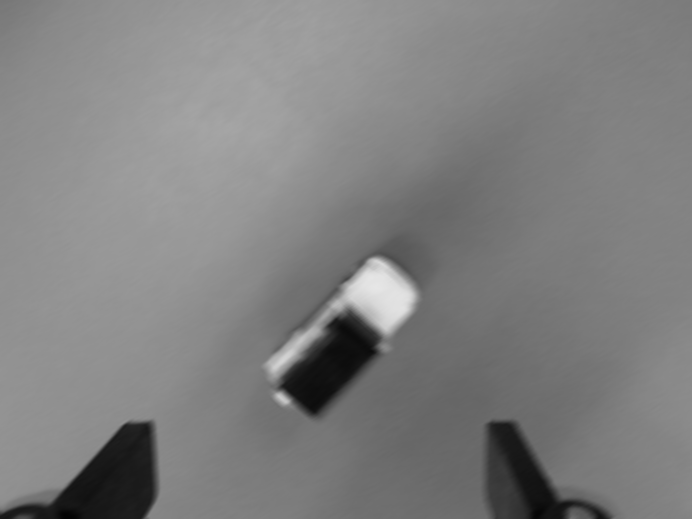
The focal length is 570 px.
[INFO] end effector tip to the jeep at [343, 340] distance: 24.8 cm
